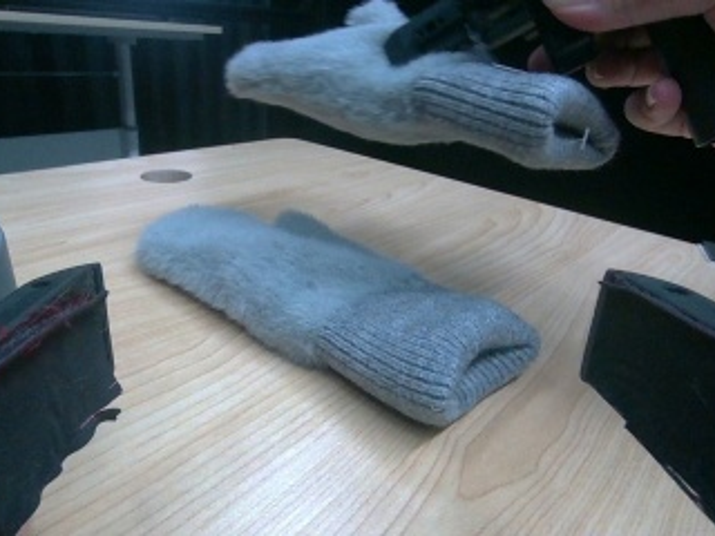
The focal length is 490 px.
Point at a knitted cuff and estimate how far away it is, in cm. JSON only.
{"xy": [432, 347], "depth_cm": 18.1}
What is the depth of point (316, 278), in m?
0.240
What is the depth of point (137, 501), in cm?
15.1
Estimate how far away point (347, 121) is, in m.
0.247
